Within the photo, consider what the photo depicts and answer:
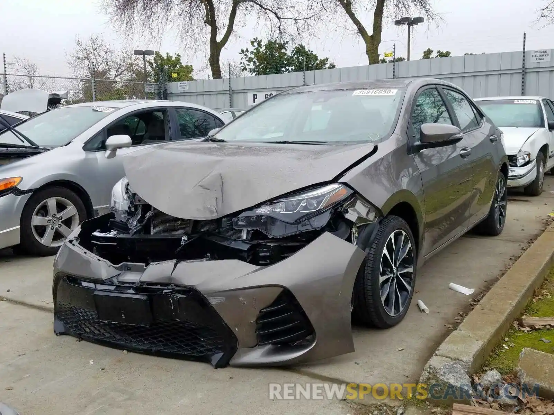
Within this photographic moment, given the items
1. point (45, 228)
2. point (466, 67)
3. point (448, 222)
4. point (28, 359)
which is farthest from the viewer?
point (466, 67)

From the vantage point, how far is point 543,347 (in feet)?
9.93

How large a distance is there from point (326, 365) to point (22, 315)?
221 centimetres

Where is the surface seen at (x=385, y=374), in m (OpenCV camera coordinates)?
(0.57, 0.87, 2.72)

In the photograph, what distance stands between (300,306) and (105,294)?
1.01 m

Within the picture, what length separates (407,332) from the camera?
3221mm

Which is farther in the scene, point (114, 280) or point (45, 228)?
point (45, 228)

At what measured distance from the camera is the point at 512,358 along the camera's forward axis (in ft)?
9.43

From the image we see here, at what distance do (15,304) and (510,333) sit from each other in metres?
3.43

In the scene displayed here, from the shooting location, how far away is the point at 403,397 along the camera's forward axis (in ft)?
8.21

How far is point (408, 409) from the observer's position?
2375mm

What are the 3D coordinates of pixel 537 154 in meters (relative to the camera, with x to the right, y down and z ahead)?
(3.97, -0.82, 7.95)

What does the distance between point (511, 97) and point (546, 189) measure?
1724 millimetres

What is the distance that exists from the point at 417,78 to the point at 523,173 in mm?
4346

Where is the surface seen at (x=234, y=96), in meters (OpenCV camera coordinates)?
(-1.47, -3.88, 18.19)

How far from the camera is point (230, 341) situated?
263 cm

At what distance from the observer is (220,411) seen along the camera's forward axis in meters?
2.40

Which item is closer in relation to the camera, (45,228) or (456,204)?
(456,204)

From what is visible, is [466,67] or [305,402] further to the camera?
[466,67]

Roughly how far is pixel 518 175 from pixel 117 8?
65.6ft

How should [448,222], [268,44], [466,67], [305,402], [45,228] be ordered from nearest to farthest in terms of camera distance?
[305,402]
[448,222]
[45,228]
[466,67]
[268,44]

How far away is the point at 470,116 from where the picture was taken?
492cm

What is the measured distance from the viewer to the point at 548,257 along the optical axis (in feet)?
14.0
